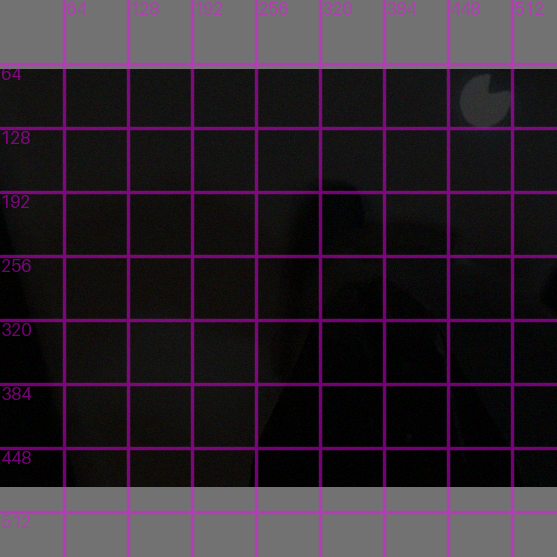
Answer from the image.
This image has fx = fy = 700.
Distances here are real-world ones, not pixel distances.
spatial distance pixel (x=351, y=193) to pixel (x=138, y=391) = 0.28 metres.
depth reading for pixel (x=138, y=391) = 0.68 metres.
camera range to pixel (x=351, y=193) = 0.63 metres.
